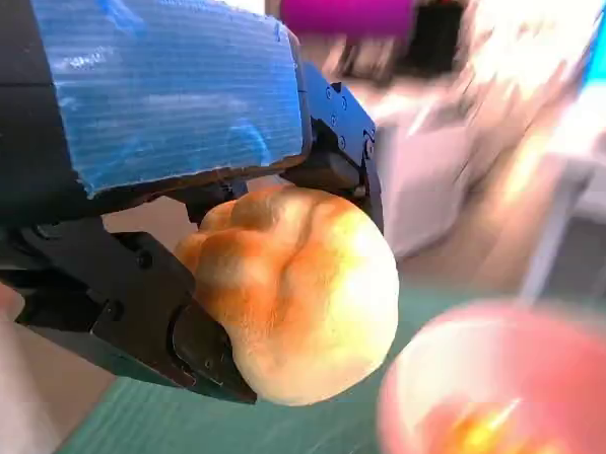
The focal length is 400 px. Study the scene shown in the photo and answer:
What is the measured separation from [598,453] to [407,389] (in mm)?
128

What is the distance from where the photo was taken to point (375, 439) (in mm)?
294

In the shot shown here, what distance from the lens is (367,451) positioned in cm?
28.5

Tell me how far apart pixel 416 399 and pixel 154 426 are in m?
0.192

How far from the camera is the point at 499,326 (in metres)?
0.272

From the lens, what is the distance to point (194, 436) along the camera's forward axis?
0.946 feet

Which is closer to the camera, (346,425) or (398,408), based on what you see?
(398,408)

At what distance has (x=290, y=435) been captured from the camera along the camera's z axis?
0.294 m

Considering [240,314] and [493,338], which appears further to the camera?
[493,338]

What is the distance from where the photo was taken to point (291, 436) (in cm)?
29.3

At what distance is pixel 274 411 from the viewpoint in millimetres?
310

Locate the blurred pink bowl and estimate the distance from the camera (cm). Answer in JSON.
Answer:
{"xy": [509, 387], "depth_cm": 27.2}

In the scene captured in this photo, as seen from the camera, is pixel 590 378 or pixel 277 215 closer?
pixel 277 215

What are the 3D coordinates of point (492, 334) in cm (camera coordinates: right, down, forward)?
(13.1, 7.5, 27.2)

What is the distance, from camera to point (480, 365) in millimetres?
272

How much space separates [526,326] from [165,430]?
26.8cm

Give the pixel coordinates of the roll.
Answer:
[299,289]

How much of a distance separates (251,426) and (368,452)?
3.48 inches

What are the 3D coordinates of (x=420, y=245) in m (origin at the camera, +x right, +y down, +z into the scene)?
(0.539, 0.086, 1.819)
